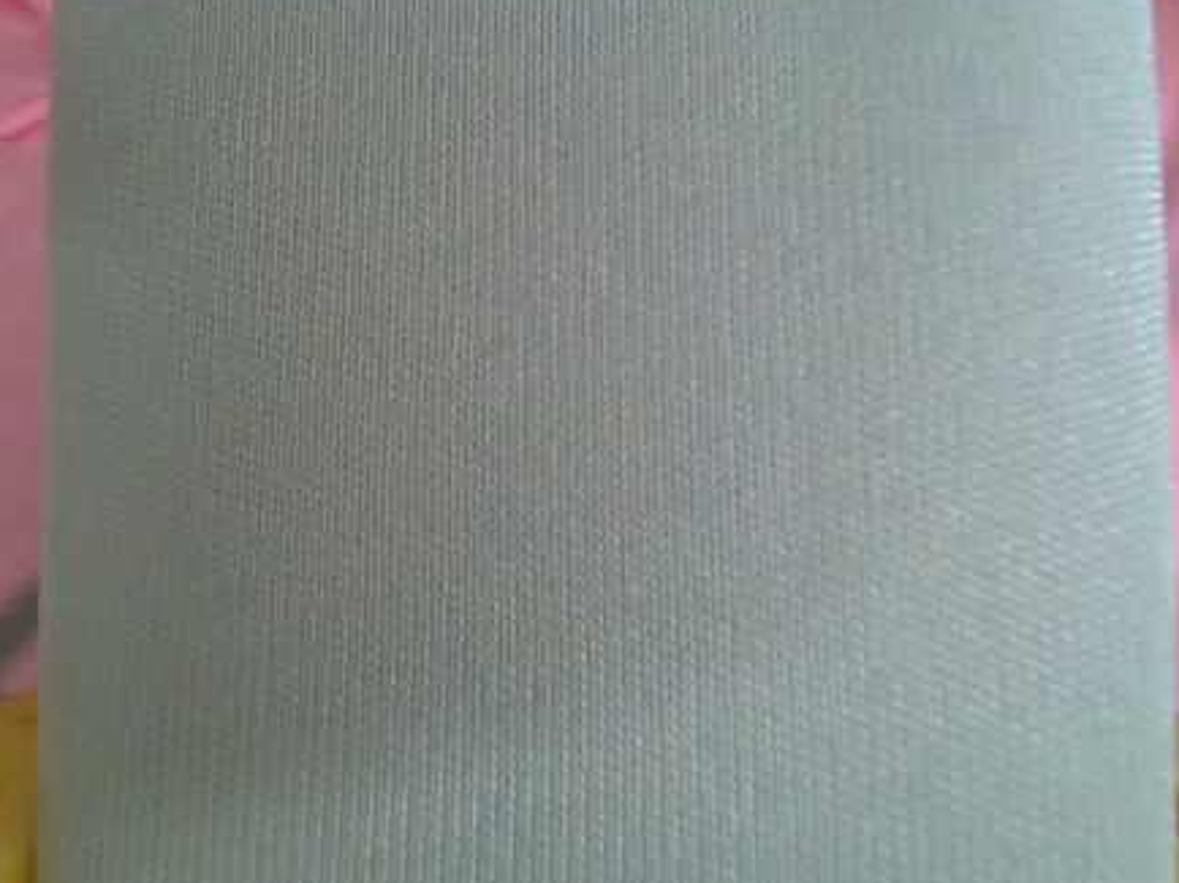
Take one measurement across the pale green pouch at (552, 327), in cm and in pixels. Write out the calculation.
True span ≈ 6.2 cm
Opposite edges: (52, 327), (1166, 327)
Span in pixels = 1166 − 52 = 1114 px
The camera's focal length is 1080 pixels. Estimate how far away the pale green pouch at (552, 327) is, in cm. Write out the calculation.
Depth = focal length × true span / span in pixels = 1080 × 6.2 / 1114 = 6.0 cm
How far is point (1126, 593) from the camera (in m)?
0.056
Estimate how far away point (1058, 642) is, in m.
0.056
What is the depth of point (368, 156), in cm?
6.1
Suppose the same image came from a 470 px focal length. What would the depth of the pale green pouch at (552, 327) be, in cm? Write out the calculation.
Depth = focal length × true span / span in pixels = 470 × 6.2 / 1114 = 2.6 cm
